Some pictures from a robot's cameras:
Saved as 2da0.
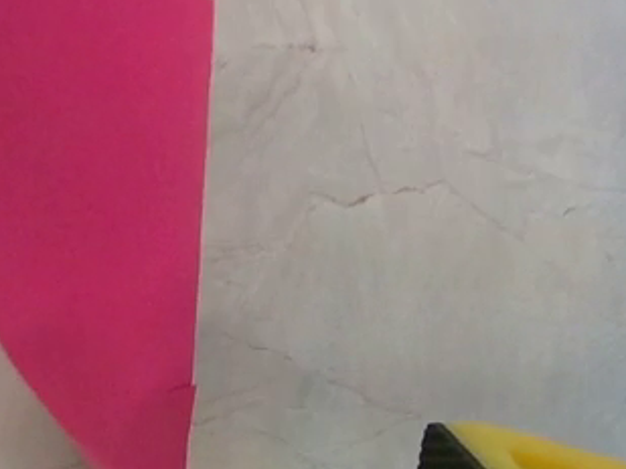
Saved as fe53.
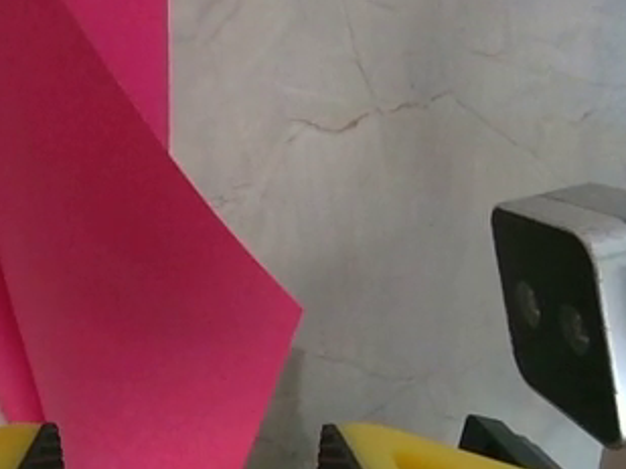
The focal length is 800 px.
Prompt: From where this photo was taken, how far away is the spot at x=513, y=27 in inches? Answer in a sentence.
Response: The distance from the camera to the spot at x=513, y=27 is 10.2 inches.

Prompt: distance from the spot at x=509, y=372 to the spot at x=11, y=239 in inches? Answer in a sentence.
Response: Measured in 3D, the distance from the spot at x=509, y=372 to the spot at x=11, y=239 is 8.4 inches.

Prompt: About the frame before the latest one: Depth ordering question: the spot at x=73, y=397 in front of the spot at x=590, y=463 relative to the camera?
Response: No

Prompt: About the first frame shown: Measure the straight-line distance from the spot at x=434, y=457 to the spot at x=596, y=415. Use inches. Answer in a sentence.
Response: A straight line from the spot at x=434, y=457 to the spot at x=596, y=415 would be 13.6 inches long.

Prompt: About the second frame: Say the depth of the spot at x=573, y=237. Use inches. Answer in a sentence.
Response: The spot at x=573, y=237 is at a depth of 6.0 inches.

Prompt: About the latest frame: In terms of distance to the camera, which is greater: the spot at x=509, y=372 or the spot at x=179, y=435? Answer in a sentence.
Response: Comparing the spot at x=179, y=435 and the spot at x=509, y=372, the more distant object is the spot at x=509, y=372.

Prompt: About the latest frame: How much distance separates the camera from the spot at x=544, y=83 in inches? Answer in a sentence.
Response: The distance between the lens and the spot at x=544, y=83 is 11.0 inches.

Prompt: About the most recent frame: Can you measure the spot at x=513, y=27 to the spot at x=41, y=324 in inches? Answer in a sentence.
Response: The spot at x=513, y=27 and the spot at x=41, y=324 are 7.4 inches apart.

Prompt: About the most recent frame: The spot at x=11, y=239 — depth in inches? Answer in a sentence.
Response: The depth of the spot at x=11, y=239 is 4.7 inches.

